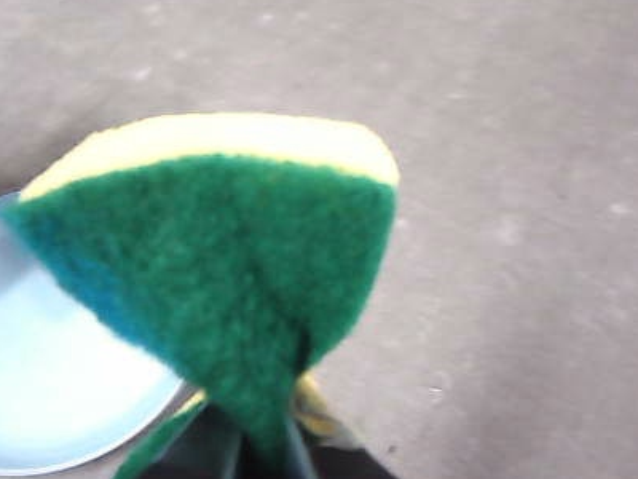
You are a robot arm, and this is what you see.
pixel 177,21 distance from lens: 0.635 metres
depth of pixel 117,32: 0.622 metres
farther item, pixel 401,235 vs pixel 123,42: pixel 123,42
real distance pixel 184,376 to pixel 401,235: 0.422 metres
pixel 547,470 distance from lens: 0.429 metres
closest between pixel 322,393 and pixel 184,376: pixel 184,376
